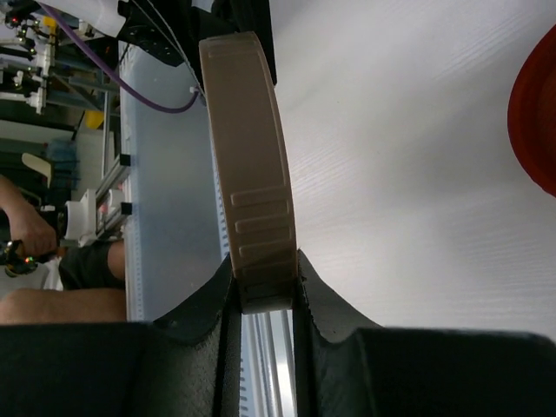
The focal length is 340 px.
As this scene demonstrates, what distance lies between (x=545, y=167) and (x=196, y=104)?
47.9 centimetres

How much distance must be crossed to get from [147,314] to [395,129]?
2.014 ft

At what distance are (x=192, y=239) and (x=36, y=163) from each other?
5.374 meters

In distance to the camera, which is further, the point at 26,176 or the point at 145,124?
the point at 26,176

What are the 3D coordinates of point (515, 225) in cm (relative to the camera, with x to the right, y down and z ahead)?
(14.0, 0.8, 19.8)

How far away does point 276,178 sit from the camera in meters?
0.099

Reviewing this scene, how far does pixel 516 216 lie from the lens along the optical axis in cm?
19.8

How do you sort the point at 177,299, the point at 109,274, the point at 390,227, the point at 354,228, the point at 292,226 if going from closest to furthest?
the point at 292,226, the point at 390,227, the point at 354,228, the point at 177,299, the point at 109,274

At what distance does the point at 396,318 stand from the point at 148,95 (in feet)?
2.280

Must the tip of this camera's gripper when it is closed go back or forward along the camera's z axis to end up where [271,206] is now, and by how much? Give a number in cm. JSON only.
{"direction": "back", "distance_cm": 4.8}

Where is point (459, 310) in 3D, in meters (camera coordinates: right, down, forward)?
(0.119, 0.065, 0.221)

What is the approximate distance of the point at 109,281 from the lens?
926 mm

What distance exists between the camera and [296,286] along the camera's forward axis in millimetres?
117

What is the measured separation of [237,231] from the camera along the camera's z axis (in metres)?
0.102

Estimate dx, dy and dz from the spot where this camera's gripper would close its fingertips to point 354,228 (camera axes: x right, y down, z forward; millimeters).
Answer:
(70, -5, 143)

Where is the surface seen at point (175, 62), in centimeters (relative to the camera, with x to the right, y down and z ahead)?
(-12.5, -18.2, 41.6)

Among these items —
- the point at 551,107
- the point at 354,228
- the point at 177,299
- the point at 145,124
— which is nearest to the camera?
the point at 551,107

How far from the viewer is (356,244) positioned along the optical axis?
29.0 centimetres

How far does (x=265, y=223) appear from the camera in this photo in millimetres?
102

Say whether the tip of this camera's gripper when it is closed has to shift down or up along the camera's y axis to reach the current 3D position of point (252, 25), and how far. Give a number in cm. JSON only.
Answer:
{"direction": "up", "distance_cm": 9.6}

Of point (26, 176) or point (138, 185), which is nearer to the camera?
point (138, 185)

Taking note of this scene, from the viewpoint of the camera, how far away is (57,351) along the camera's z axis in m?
0.032

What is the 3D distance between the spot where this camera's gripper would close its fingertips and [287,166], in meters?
0.059

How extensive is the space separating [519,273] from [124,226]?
0.826 m

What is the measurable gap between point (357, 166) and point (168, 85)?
48.6cm

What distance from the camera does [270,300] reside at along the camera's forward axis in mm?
116

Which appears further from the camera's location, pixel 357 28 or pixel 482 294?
pixel 357 28
